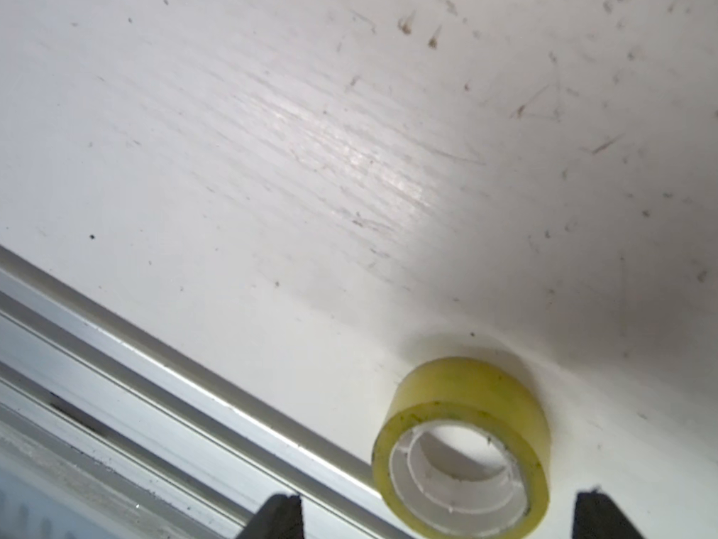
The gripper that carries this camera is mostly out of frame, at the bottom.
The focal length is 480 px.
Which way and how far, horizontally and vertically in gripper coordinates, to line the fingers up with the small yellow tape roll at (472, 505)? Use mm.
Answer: 10 mm right and 29 mm down
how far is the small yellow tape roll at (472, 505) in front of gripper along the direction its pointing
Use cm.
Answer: 2.4 cm
